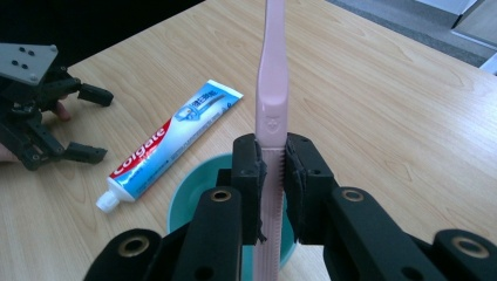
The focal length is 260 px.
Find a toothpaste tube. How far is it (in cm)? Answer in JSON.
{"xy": [145, 165], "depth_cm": 27.3}
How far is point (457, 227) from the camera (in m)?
0.239
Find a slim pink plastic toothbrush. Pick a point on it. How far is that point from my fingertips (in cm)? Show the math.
Where the fingertips would meet: at (268, 155), depth: about 11.2 cm
Slim pink plastic toothbrush: at (271, 107), depth: about 9.4 cm
Forward = object depth - fingertip depth = 9.4 - 11.2 = -1.8 cm
Right of the fingertips: about 0.0 cm
Down from the fingertips: about -1.9 cm
Distance = sqrt(forward^2 + right^2 + down^2) = sqrt((-1.8)^2 + 0.0^2 + (-1.9)^2) = 2.6 cm
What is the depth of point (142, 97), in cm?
37.1
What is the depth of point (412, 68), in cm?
35.9
